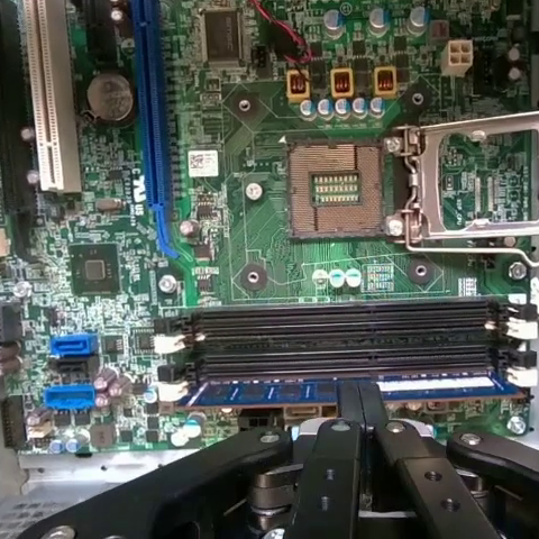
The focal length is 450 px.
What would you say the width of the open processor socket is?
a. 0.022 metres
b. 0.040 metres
b.
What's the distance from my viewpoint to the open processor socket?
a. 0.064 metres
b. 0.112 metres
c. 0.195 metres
c.
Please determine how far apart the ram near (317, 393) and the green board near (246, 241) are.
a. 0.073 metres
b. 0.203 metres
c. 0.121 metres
a.
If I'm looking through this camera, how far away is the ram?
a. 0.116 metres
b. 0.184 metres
b.
